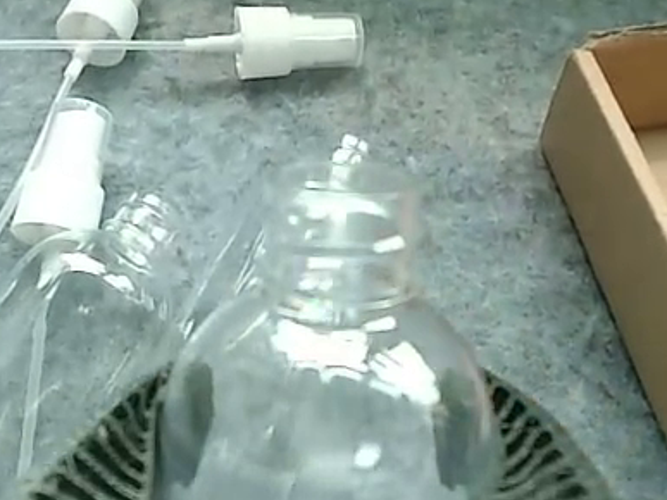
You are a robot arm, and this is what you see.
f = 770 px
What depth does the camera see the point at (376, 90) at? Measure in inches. 10.2 inches
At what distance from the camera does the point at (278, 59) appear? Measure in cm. 24.7 centimeters
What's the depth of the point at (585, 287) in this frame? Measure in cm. 22.5 centimeters
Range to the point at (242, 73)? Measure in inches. 9.8 inches
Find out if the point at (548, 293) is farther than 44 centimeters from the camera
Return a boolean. false
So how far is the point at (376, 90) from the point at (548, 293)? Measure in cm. 8.8 centimeters
